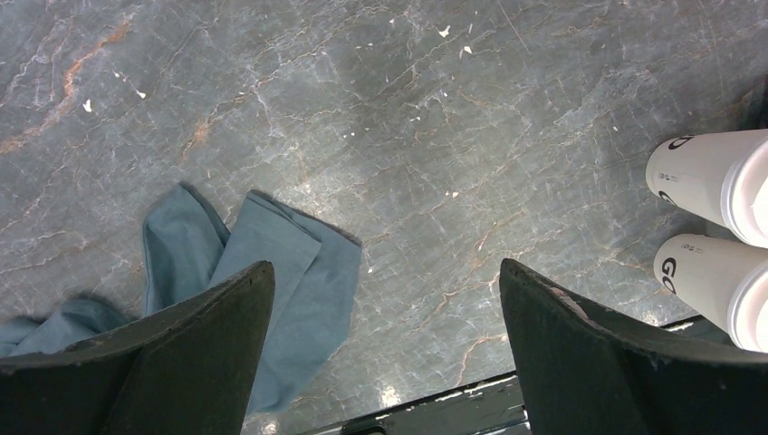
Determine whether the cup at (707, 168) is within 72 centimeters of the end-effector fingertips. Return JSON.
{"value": true}
